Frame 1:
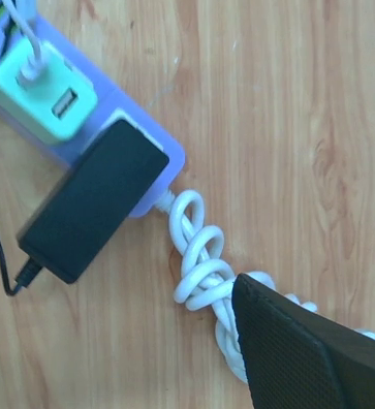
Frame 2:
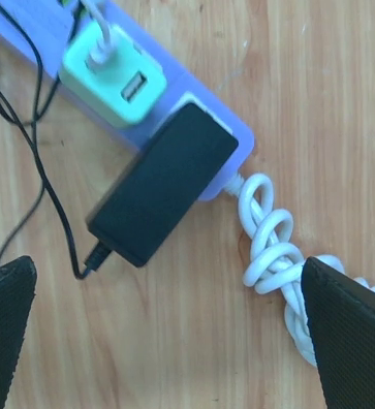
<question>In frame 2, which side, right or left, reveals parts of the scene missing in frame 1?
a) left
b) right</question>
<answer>a) left</answer>
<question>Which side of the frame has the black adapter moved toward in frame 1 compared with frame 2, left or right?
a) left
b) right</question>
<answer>a) left</answer>
